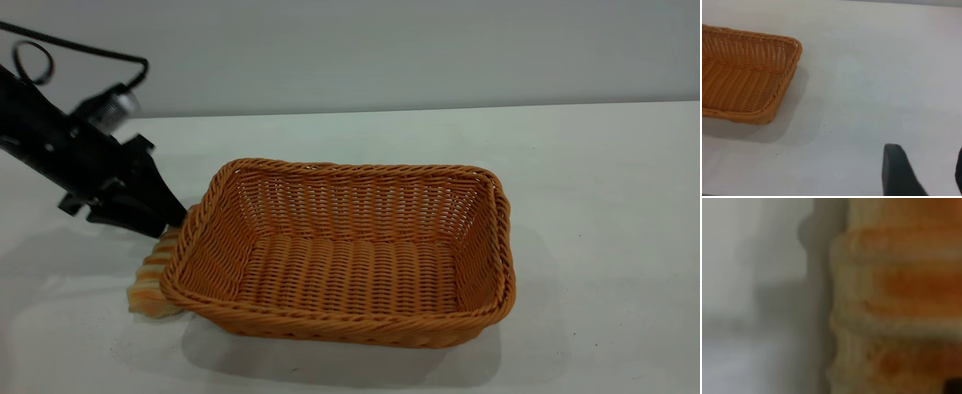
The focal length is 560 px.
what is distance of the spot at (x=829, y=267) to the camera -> Roughly 15.9 centimetres
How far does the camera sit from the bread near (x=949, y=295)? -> Roughly 12.9 centimetres
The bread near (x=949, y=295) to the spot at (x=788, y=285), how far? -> Roughly 4.5 centimetres
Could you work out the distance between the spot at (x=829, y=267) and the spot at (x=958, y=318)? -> Roughly 4.4 centimetres
